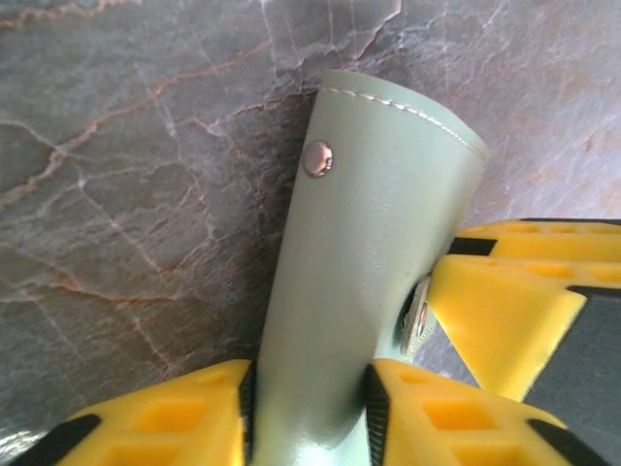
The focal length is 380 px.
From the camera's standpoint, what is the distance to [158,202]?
0.225ft

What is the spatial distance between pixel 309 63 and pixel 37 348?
7.2 cm

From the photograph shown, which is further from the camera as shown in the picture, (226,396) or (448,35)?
(448,35)

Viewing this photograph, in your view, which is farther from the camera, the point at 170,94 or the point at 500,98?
the point at 500,98

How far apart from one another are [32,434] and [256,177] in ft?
0.21

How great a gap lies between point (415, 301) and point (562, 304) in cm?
3.2

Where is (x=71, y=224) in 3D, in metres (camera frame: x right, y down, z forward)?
(-0.037, -0.001, 0.060)

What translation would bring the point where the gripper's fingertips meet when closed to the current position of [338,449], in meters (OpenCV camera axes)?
(0.006, 0.016, -0.005)

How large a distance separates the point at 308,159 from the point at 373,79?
0.71 inches

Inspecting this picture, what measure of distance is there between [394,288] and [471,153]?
3.4 cm

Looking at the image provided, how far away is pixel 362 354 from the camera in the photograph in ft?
0.27

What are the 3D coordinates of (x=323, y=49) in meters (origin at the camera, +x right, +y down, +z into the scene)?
(0.004, -0.038, 0.077)

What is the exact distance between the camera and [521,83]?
139mm

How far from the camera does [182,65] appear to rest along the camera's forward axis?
0.06 m

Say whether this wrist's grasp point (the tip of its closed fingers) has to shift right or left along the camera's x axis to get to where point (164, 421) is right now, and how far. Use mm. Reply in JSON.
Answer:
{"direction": "left", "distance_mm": 28}

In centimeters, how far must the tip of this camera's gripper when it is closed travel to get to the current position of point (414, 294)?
3.3

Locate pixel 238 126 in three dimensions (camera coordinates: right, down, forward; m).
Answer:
(-0.013, -0.020, 0.072)

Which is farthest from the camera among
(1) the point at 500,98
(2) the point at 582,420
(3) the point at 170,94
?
(1) the point at 500,98

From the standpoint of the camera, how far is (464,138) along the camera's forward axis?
78 millimetres

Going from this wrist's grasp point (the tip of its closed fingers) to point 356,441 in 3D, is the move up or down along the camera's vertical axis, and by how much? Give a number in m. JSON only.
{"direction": "down", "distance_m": 0.017}

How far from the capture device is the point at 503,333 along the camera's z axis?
9.2cm

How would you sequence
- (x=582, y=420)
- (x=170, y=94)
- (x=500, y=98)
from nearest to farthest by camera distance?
(x=170, y=94), (x=582, y=420), (x=500, y=98)

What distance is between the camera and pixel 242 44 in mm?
66

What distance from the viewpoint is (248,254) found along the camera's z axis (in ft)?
0.29

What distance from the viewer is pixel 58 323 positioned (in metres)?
0.07

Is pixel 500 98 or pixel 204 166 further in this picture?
pixel 500 98

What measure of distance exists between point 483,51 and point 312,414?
113 millimetres
